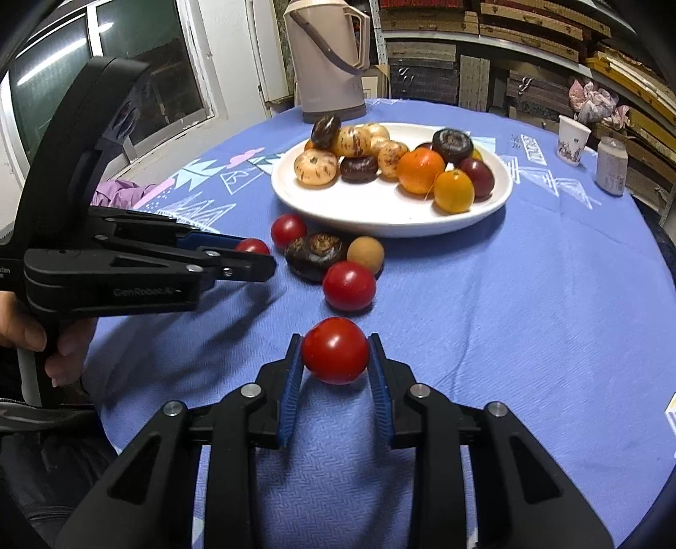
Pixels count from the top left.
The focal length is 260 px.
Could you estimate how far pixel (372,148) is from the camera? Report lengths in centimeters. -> 26.8 centimeters
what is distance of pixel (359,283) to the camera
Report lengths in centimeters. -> 15.3 centimeters
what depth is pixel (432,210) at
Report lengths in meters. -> 0.219 meters
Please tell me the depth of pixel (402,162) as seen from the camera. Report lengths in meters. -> 0.224 meters
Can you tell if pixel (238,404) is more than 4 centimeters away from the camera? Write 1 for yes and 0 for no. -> 1
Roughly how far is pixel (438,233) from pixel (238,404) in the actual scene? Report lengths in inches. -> 6.6 inches
